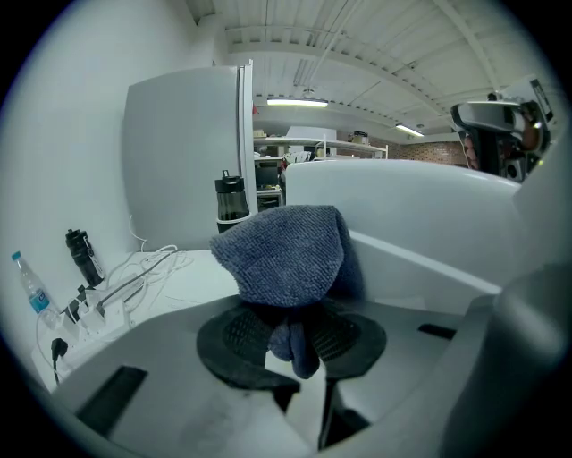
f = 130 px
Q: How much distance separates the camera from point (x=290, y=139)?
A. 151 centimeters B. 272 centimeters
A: B
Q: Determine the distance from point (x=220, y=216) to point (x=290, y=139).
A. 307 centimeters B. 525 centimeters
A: A
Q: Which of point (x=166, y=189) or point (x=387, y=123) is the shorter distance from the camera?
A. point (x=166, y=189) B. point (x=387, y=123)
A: A
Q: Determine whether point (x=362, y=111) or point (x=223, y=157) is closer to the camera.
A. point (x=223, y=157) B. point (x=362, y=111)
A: A
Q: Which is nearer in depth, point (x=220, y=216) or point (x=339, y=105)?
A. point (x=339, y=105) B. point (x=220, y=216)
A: B
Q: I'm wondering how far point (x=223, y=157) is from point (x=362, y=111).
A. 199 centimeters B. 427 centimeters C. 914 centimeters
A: B
